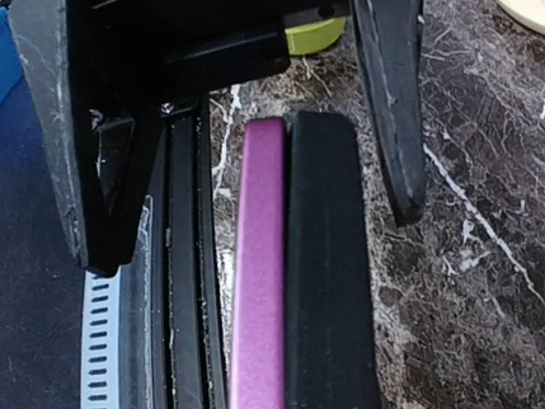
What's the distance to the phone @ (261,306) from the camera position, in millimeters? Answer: I'd say 56 millimeters.
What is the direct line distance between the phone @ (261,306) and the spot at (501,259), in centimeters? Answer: Close to 30.1 centimeters.
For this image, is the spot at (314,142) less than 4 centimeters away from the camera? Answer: No
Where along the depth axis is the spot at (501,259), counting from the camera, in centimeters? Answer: Around 29.9 centimeters.
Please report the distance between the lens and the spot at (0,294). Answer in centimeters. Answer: 38.3 centimeters, roughly.
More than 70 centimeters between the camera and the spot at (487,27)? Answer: No
